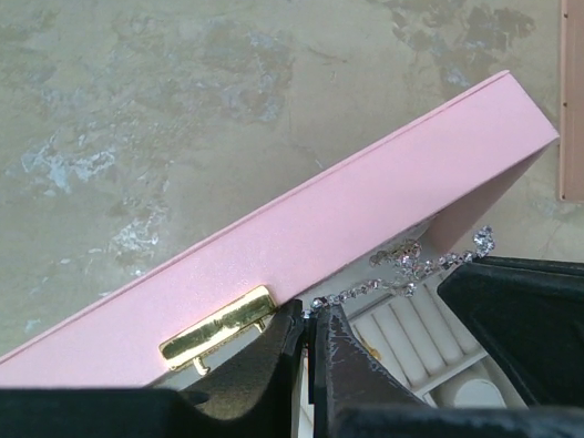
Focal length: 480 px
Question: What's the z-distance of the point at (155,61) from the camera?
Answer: 0.389 m or so.

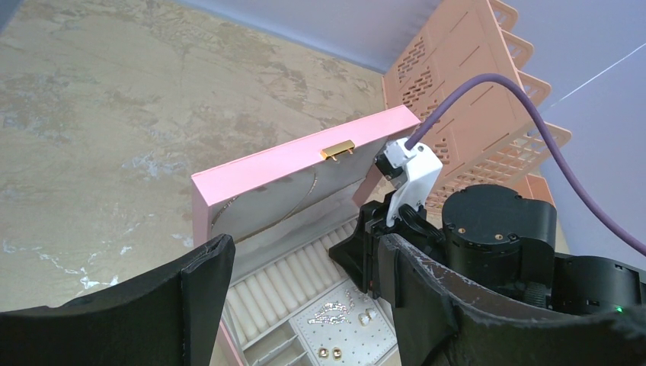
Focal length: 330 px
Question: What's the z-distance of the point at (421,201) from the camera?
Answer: 0.317 m or so.

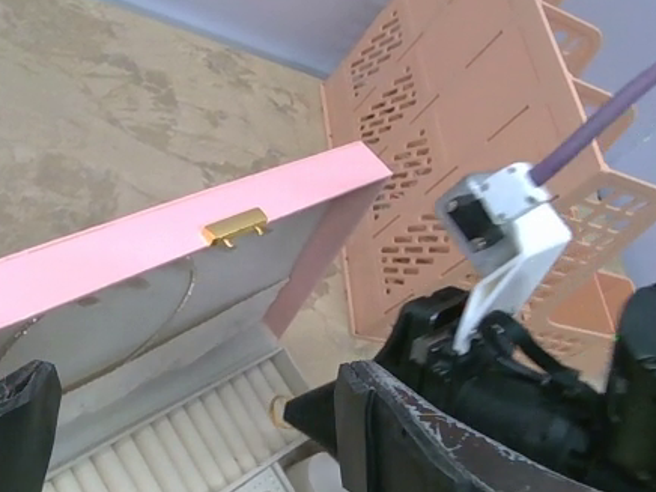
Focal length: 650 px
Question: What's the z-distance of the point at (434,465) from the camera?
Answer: 0.090 m or so.

